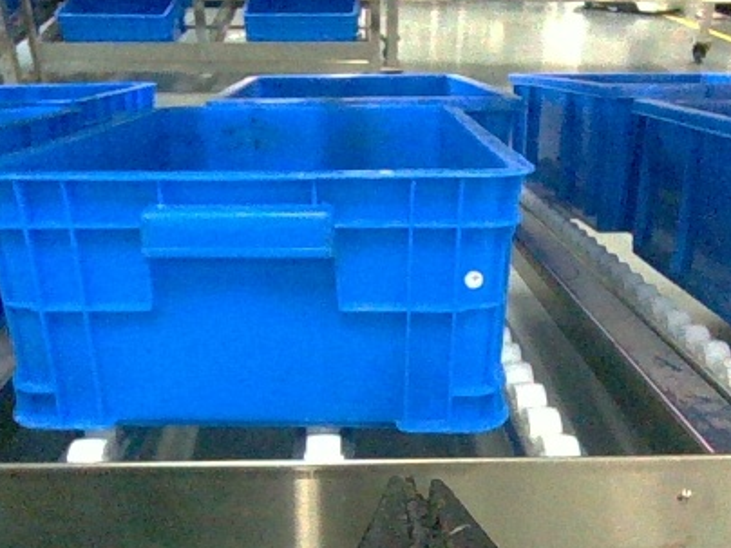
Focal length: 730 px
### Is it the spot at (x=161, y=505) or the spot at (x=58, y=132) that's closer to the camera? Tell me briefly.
The closer one is the spot at (x=161, y=505).

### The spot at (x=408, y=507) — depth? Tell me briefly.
It's about 8.8 centimetres away.

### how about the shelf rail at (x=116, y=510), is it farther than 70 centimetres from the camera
No

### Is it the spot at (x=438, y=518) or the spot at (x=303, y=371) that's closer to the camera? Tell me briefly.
The spot at (x=438, y=518), I think.

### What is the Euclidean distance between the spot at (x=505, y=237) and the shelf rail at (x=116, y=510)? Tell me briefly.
It's about 26.4 centimetres.

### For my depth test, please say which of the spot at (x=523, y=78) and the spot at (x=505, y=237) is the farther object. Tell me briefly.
My answer is the spot at (x=523, y=78).

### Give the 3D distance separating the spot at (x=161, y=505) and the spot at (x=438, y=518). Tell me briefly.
It comes to 33.4 centimetres.

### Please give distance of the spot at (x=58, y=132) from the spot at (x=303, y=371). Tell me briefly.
Roughly 46.9 centimetres in a straight line.

